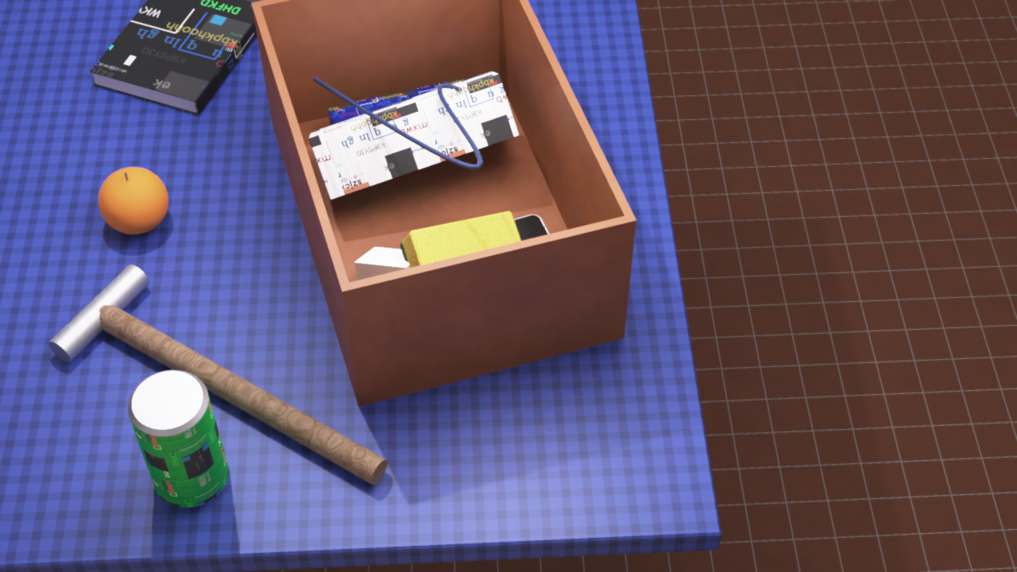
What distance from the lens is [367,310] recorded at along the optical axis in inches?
49.32

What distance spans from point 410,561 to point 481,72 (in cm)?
57.4

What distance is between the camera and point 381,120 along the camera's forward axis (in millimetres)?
1415

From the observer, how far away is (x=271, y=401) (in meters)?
1.329

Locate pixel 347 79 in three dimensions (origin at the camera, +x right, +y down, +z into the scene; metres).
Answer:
(-0.169, -0.218, 1.555)

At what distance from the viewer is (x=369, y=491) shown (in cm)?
130.1

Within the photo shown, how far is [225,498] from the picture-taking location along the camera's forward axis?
1.296 m

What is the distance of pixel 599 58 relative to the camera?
164.9cm

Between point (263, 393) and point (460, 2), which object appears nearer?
point (263, 393)

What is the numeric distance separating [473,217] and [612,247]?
244 millimetres

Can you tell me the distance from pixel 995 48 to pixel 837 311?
0.716m

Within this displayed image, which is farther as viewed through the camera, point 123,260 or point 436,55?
point 436,55

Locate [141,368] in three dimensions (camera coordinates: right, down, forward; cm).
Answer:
(-34.4, 7.7, 138.4)

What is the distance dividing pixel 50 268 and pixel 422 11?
0.453 m

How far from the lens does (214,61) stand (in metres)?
1.615

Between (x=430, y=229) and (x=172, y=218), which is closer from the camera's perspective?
(x=430, y=229)

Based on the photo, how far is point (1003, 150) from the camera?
255.2 centimetres
